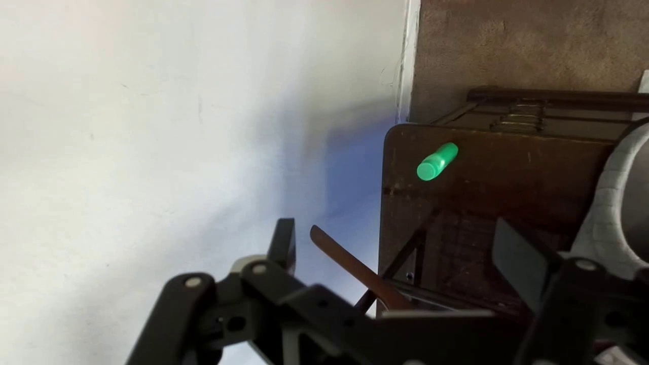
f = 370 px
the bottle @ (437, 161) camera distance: 0.441 m.
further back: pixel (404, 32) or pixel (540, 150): Pixel (404, 32).
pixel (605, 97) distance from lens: 0.934 m.
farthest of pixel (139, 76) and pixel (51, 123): Pixel (139, 76).
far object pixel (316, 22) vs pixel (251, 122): Pixel (316, 22).
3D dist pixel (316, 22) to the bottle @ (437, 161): 0.461 m.
